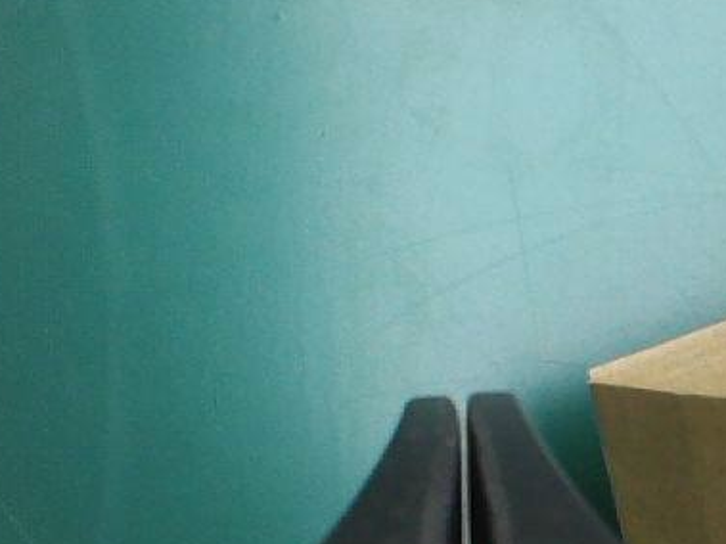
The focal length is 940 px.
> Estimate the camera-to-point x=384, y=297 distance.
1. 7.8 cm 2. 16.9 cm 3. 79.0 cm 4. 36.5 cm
4
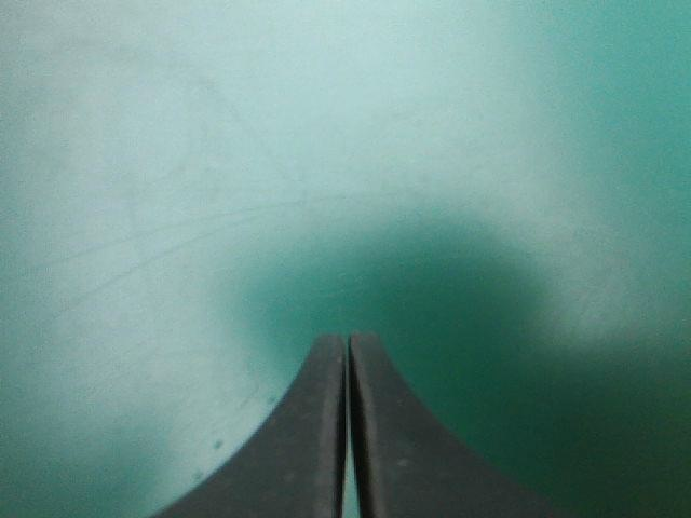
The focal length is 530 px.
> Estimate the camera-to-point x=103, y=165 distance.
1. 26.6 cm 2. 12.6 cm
1
